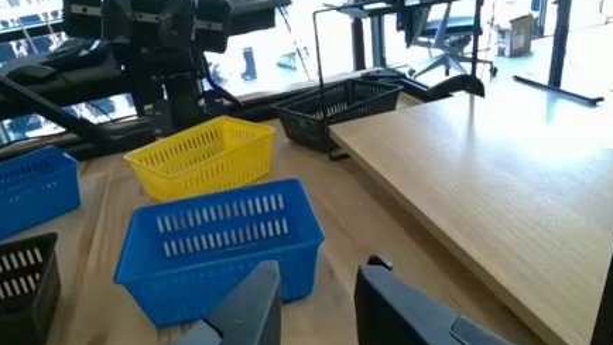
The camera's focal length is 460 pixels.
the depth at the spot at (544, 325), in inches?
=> About 9.9 inches
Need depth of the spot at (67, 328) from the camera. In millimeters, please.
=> About 345 millimeters
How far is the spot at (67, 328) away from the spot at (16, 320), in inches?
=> About 1.9 inches
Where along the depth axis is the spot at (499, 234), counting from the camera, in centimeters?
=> About 33.3 centimeters
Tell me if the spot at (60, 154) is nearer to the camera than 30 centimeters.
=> No
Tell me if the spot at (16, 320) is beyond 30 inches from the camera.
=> No
